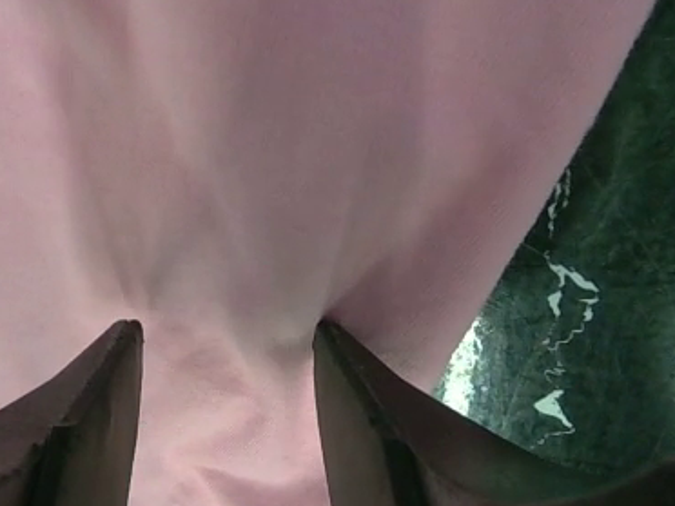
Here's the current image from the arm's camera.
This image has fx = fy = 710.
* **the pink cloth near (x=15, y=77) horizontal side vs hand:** left
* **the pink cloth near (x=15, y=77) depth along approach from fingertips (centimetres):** 2.1
